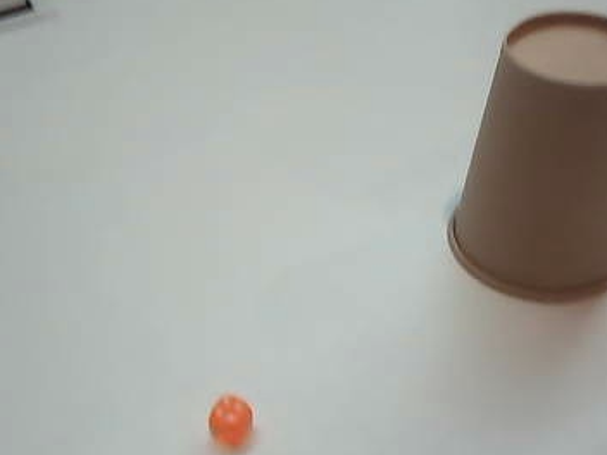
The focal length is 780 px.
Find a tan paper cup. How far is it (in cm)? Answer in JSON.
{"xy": [542, 214], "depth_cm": 29.2}
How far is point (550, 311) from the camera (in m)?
0.309
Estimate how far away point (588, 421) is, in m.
0.270
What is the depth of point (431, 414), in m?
0.275
